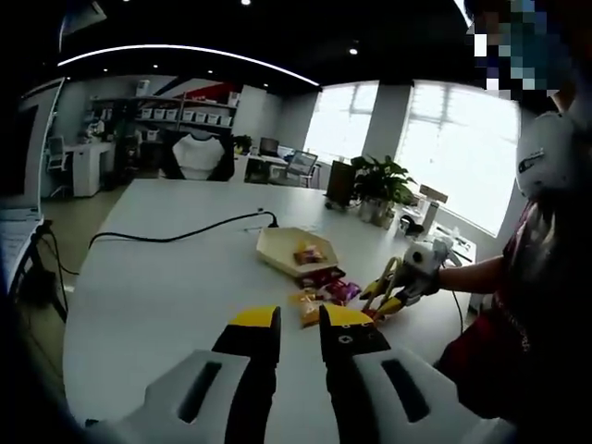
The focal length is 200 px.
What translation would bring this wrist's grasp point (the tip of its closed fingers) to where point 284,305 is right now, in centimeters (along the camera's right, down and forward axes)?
(-2.8, 10.2, 19.7)

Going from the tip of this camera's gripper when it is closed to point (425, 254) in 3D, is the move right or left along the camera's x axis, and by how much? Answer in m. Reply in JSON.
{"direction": "right", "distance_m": 0.239}

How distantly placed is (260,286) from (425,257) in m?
0.32

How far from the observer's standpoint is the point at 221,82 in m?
3.70

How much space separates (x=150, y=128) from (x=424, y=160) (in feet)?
17.54

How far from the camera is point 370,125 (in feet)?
8.83

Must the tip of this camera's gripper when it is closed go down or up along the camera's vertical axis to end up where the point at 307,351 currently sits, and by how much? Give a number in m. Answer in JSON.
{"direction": "down", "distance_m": 0.143}

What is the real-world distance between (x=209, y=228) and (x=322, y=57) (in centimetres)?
359.0

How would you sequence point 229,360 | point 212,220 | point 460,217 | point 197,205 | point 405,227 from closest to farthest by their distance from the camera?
point 229,360 < point 212,220 < point 197,205 < point 405,227 < point 460,217

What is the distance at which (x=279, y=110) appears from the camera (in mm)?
4681

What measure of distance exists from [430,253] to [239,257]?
404 millimetres

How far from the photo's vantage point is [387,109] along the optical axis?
7.923ft

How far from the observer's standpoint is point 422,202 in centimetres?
171.7

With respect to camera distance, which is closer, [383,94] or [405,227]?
[405,227]

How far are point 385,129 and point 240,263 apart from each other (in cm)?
289.4

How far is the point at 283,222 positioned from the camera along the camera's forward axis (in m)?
0.68

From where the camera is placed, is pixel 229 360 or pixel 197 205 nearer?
pixel 229 360

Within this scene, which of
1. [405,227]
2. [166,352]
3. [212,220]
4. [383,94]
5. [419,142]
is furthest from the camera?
[383,94]

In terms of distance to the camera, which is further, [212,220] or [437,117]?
[437,117]

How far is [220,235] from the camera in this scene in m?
0.48

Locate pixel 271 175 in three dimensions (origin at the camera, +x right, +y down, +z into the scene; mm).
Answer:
(-466, -689, 2938)

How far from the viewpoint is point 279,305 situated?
0.32m

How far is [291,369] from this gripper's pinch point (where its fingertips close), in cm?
17.0

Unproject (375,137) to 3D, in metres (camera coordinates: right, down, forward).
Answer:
(1.130, -1.267, 2.656)

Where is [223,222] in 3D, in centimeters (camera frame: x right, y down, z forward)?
(-20.7, 0.7, 48.8)

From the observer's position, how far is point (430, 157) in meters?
2.05

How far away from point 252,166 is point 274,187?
6.760 feet
